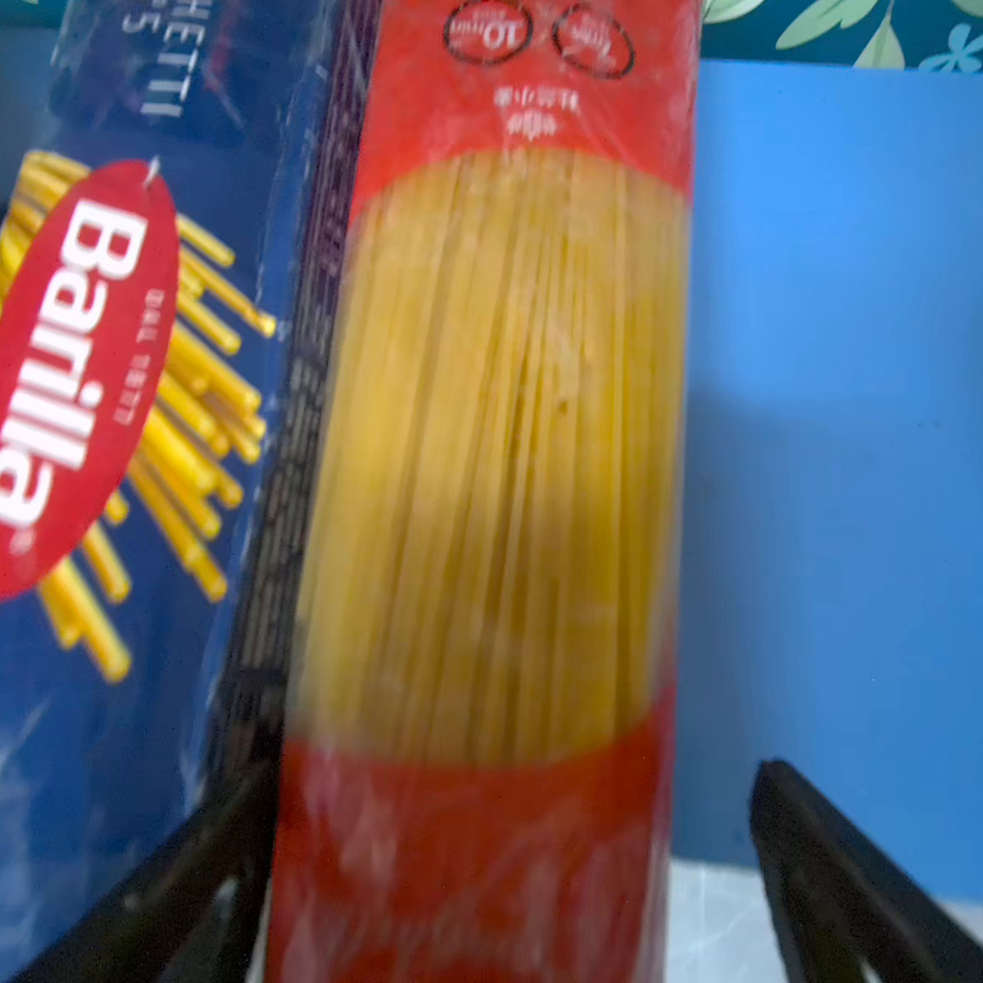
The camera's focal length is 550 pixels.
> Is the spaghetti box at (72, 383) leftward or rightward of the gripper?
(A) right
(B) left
(B)
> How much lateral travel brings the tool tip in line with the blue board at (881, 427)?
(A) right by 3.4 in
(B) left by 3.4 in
(A)
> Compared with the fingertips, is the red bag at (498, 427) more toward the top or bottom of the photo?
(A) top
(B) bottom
(A)
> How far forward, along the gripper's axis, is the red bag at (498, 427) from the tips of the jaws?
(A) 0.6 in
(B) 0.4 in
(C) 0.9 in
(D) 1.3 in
(D)
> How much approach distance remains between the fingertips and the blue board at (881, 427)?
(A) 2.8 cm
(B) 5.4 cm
(B)
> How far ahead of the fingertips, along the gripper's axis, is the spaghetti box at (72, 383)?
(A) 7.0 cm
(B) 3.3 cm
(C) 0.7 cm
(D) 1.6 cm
(B)
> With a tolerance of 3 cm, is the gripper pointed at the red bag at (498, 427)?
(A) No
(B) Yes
(A)
